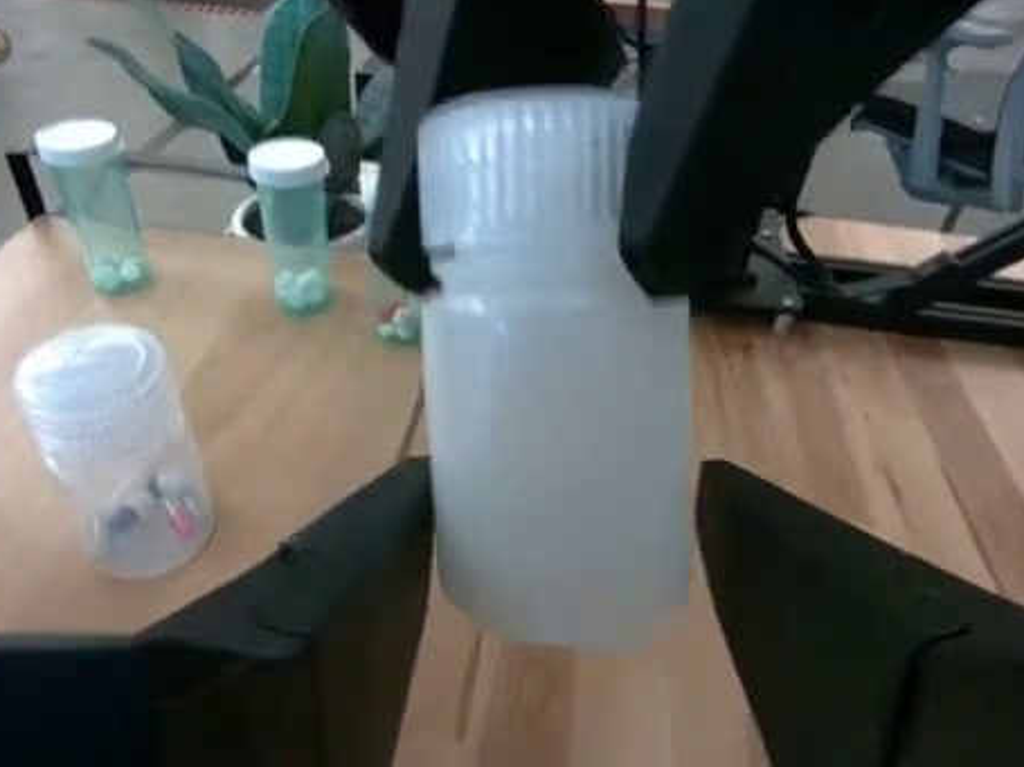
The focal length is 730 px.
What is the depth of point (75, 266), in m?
0.304
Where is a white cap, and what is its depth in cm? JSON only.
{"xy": [75, 145], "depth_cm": 25.9}
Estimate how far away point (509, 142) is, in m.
0.084
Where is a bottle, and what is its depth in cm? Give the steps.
Position in the image: (557, 352)
Opposite edges: (550, 90), (564, 643)
Apparent size = sqrt((564 - 550)**2 + (643 - 90)**2) = 553 px
Physical size ~ 6.7 cm
Distance = focal length * physical size / apparent size = 730 * 6.7 / 553 = 8.8 cm
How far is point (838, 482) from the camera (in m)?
0.438
